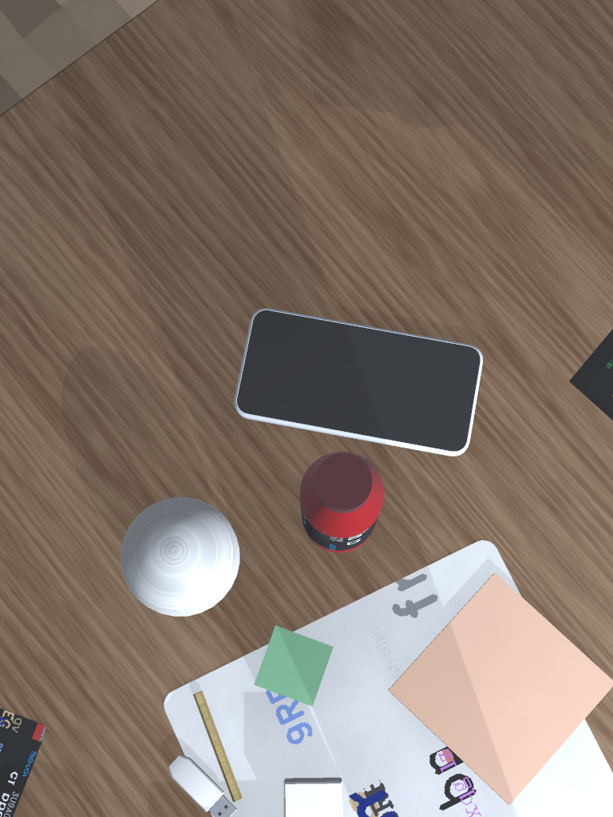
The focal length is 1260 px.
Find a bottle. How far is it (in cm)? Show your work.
Pixel: (341, 501)
Edges: (300, 502), (382, 502)
Apparent size = 382 - 300 = 82 px
True size: about 4.5 cm
Distance from the camera = focal length * true size / apparent size = 1260 * 4.5 / 82 = 69.1 cm
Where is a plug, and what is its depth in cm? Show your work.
Pixel: (200, 787)
Edges: (192, 798), (211, 779)
Apparent size = sqrt((211 - 192)^2 + (798 - 779)^2) = 27 px
True size: about 1.5 cm
Distance from the camera = focal length * true size / apparent size = 1260 * 1.5 / 27 = 70.0 cm
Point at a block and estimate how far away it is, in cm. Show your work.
Pixel: (294, 665)
Edges: (264, 655), (323, 676)
Apparent size = sqrt((323 - 264)^2 + (676 - 655)^2) = 63 px
True size: about 3.6 cm
Distance from the camera = focal length * true size / apparent size = 1260 * 3.6 / 63 = 72.0 cm
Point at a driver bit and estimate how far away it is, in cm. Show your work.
Pixel: (217, 746)
Edges: (197, 692), (237, 800)
Apparent size = sqrt((237 - 197)^2 + (800 - 692)^2) = 115 px
True size: about 6.7 cm
Distance from the camera = focal length * true size / apparent size = 1260 * 6.7 / 115 = 73.4 cm
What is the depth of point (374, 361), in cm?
80.3
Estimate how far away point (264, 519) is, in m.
0.790
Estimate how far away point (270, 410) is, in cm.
79.6
